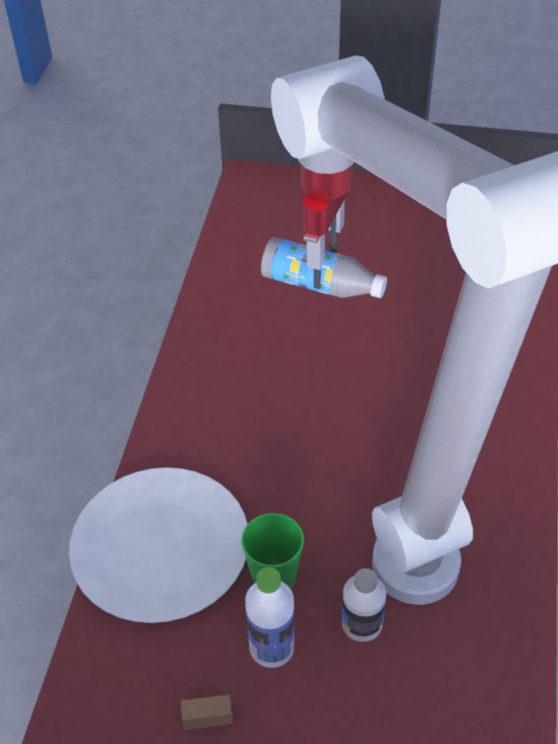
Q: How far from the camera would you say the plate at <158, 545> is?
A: Around 1.52 m.
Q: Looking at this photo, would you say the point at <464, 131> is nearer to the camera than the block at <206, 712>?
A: No
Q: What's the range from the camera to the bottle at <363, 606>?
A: 1.35 m.
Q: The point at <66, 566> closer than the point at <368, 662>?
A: No
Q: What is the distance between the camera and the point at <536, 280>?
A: Its depth is about 0.93 m.
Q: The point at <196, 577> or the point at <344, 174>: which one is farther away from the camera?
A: My answer is the point at <196, 577>.
